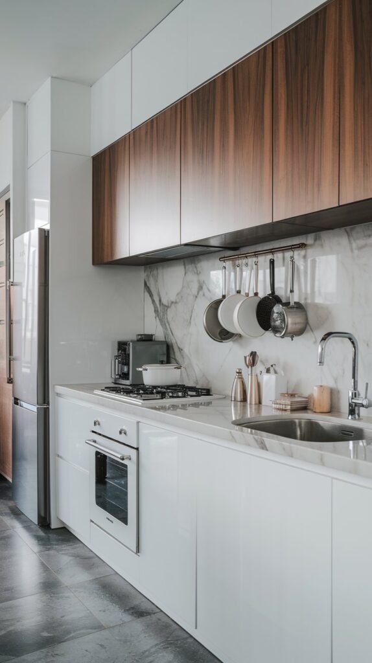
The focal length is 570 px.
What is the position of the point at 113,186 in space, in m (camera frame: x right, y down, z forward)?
(-0.43, -0.87, 3.37)

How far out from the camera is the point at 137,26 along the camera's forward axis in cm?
291

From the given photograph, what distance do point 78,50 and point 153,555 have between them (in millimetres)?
2673

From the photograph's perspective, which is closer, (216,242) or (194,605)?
(194,605)

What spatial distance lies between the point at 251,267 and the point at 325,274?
503 mm

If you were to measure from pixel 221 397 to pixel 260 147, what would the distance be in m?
1.26

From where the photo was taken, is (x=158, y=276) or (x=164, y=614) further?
(x=158, y=276)

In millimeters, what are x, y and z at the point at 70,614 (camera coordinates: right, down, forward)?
(-480, 1180, 2363)

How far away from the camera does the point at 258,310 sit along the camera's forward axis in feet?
8.81

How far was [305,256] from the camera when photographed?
8.09ft

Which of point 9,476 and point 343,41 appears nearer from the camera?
point 343,41

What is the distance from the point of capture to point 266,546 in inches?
67.9

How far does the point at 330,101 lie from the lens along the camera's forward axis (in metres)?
1.81

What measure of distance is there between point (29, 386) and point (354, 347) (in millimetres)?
2157

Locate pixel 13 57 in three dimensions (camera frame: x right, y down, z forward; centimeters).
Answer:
(-100, -158, 327)

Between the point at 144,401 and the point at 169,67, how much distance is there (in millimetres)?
1632

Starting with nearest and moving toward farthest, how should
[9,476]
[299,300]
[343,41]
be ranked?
1. [343,41]
2. [299,300]
3. [9,476]

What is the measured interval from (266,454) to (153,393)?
1.15 meters

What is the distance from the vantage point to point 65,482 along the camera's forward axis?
332 cm

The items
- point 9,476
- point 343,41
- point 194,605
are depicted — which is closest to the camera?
point 343,41

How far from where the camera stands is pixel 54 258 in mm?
3473

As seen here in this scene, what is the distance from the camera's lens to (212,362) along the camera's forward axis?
3113 mm

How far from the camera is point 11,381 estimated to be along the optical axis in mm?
4273
